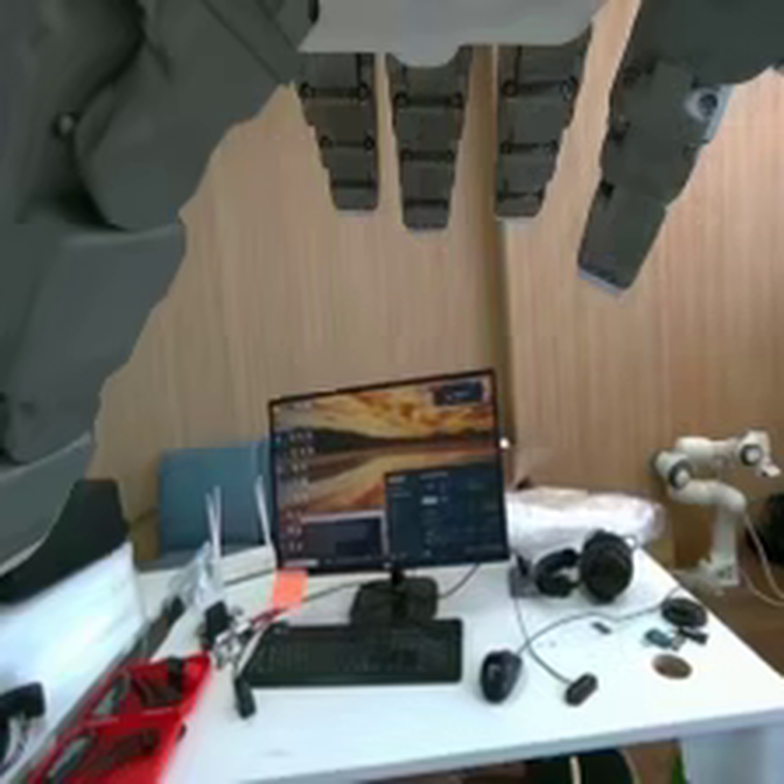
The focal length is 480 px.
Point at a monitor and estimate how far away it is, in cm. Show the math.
Location: (404, 474)
Endpoints: (274, 490), (501, 472)
Size in pixels = sqrt((501 - 274)**2 + (490 - 472)**2) = 228 px
Physical size ~ 53.1 cm
Depth = focal length * physical size / size in pixels = 480 * 53.1 / 228 = 111.8 cm
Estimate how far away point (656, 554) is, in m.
2.582
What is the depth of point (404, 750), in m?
0.745
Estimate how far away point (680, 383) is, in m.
2.563
